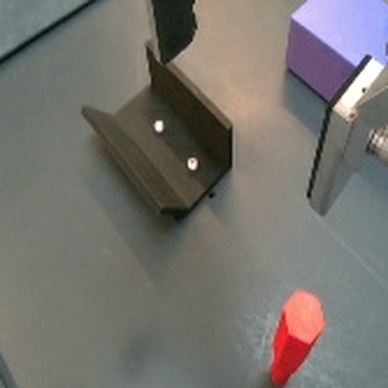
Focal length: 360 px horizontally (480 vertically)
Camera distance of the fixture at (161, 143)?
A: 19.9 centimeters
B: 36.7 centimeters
B: 36.7 centimeters
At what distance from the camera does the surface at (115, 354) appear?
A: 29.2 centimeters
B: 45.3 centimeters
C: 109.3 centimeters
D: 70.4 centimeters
A: 29.2 centimeters
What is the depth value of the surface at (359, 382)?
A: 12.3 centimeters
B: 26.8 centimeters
B: 26.8 centimeters
